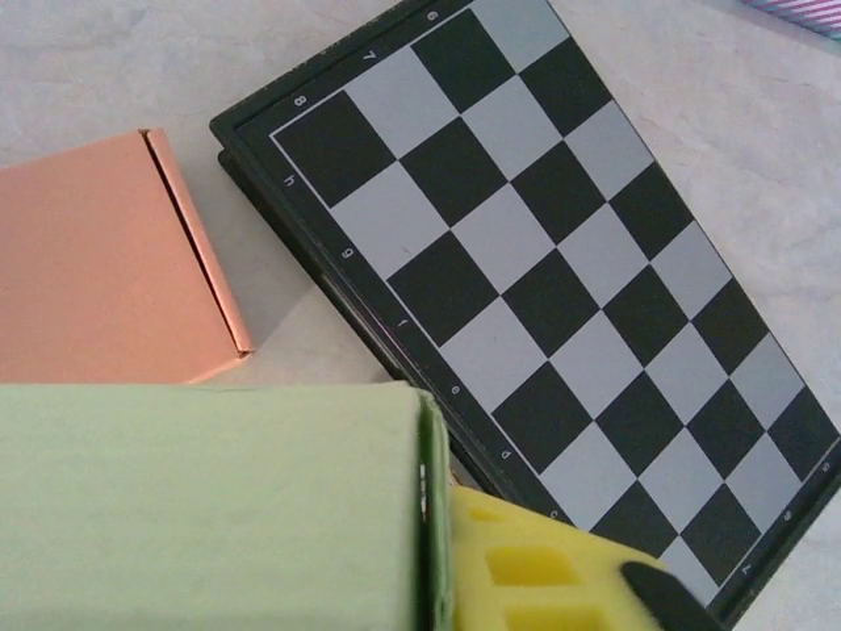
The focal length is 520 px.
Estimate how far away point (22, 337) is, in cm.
19.2
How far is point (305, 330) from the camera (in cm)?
26.2
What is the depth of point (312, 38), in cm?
27.1
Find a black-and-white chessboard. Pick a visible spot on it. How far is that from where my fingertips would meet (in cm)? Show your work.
Where the fingertips would meet: pixel (422, 512), depth ≈ 9.3 cm
Black-and-white chessboard: pixel (448, 164), depth ≈ 24.4 cm
Ahead = object depth - fingertip depth = 24.4 - 9.3 = 15.1 cm
Right of the fingertips ≈ 1.5 cm
Down from the fingertips ≈ -10.7 cm
Straight-line distance = √(ahead² + right² + down²) = √(15.1² + 1.5² + (-10.7)²) = 18.6 cm
